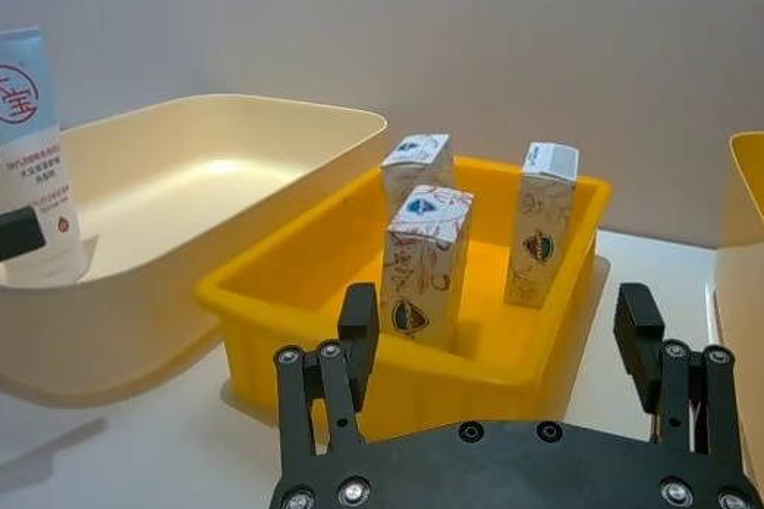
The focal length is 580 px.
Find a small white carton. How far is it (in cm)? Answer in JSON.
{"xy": [550, 170], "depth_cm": 36.0}
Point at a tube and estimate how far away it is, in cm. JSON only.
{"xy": [28, 160], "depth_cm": 37.5}
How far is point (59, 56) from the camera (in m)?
0.712
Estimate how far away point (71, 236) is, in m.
0.412
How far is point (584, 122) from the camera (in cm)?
49.1
